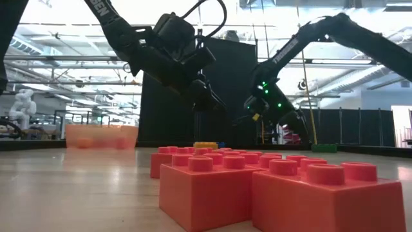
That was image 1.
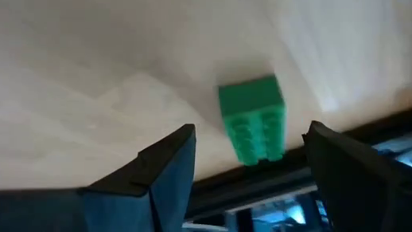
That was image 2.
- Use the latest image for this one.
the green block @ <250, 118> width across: 3cm
